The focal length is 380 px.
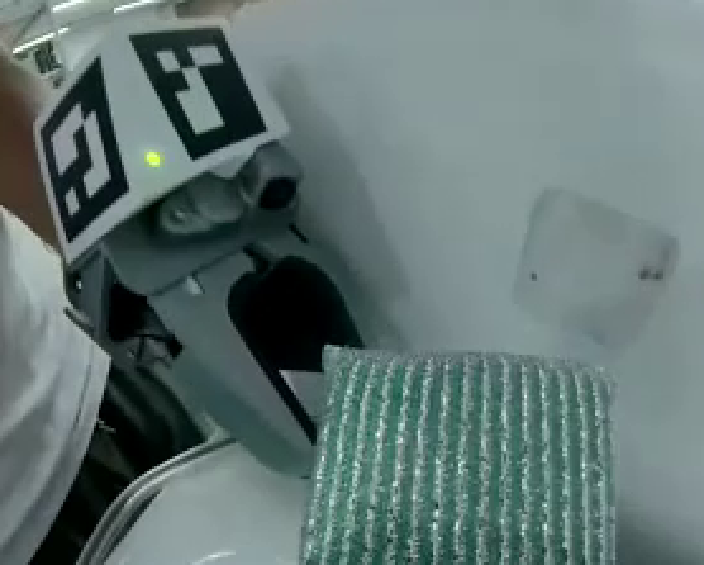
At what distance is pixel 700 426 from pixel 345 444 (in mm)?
163

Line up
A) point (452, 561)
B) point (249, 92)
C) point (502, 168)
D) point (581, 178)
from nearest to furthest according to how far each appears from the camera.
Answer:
point (452, 561), point (581, 178), point (502, 168), point (249, 92)

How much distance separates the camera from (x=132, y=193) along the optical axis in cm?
12.3

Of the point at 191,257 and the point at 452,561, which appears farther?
the point at 191,257

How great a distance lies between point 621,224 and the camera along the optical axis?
4.88 inches

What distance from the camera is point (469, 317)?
0.196 m

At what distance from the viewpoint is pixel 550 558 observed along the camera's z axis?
0.058 meters

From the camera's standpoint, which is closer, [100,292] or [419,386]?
[419,386]

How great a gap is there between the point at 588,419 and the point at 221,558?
22.0cm

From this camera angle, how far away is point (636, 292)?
12.7cm

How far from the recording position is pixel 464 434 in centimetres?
8.4

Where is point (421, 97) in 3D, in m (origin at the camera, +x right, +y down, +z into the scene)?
(0.026, -0.077, 0.162)

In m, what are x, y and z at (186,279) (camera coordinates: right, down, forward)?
(-0.064, -0.003, 0.154)

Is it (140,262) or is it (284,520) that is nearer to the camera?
(140,262)

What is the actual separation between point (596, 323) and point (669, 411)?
0.187ft

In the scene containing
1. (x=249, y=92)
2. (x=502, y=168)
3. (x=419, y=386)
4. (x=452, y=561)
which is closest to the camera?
(x=452, y=561)

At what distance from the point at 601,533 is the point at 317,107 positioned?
0.695 feet

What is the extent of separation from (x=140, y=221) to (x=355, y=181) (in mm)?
103

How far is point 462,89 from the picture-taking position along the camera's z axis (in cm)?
14.9

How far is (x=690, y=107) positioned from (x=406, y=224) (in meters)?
0.130

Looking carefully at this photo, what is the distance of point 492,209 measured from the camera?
16.1 centimetres

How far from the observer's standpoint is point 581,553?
2.26 inches

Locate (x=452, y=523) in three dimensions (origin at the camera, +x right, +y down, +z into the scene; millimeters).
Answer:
(20, 51, 69)
